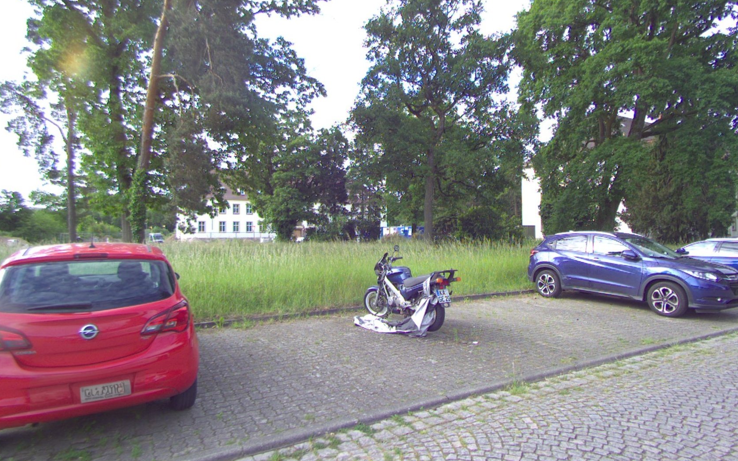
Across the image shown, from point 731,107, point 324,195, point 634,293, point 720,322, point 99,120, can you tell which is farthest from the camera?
point 324,195

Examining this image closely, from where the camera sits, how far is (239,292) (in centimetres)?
828

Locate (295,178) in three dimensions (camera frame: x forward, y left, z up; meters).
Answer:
(51.81, 8.92, 6.03)

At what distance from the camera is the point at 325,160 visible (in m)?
52.6

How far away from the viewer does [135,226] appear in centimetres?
2349

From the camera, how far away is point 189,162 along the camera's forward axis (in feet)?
67.8

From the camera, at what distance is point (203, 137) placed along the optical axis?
22.3m

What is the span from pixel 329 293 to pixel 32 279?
5856mm

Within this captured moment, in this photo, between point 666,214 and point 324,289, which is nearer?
point 324,289

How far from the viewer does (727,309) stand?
8897 mm

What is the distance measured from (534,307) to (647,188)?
42.3 metres

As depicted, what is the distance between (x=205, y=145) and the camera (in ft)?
73.3

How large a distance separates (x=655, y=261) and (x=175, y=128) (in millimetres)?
19377

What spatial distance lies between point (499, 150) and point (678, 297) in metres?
16.2

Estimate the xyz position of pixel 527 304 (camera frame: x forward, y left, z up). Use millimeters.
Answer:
(9311, -3372, -1519)

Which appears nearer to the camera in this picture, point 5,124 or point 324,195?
point 5,124

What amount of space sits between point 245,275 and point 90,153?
71.7 feet

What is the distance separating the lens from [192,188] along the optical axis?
20975 mm

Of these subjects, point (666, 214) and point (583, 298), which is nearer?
point (583, 298)

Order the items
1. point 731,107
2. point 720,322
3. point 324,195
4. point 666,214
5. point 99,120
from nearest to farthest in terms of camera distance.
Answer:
point 720,322 < point 99,120 < point 731,107 < point 666,214 < point 324,195

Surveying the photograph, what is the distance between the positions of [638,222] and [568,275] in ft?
139

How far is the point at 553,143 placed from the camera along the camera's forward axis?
33.6 meters

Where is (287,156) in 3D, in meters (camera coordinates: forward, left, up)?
(50.20, 9.52, 8.25)
